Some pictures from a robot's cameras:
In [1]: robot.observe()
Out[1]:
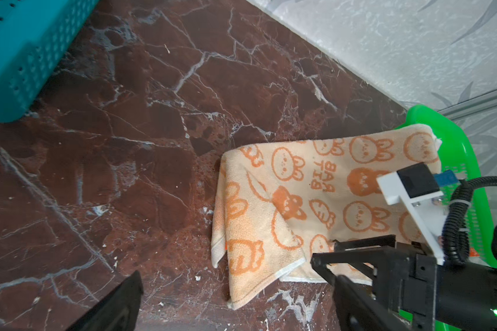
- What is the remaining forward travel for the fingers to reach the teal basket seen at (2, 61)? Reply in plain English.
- 2.2 inches.
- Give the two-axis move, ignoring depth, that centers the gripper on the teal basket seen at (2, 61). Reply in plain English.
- 4.8 inches to the left and 3.6 inches up, roughly.
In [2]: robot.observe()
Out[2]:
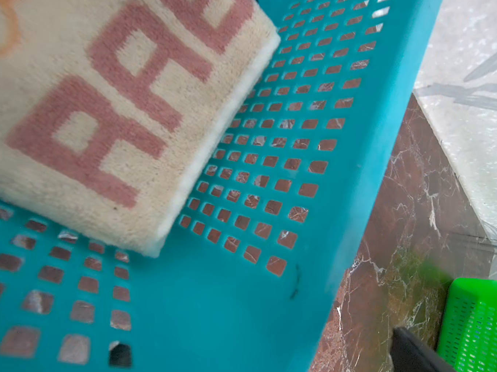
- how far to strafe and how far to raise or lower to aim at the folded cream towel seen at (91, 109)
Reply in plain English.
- 2.7 inches to the left and 2.9 inches up to line up with the folded cream towel seen at (91, 109).
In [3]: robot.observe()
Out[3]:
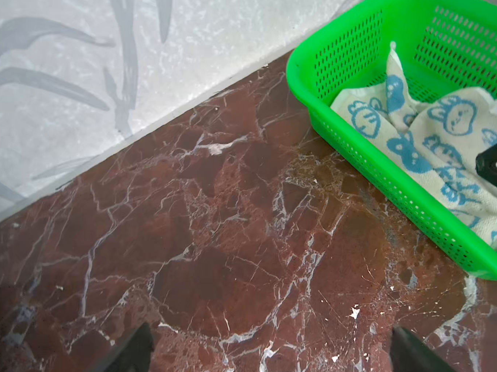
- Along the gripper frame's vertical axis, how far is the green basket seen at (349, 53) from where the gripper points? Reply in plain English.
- Moving 4.3 inches up aligns it.
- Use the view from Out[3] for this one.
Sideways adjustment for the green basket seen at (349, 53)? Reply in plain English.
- 4.8 inches to the right, approximately.
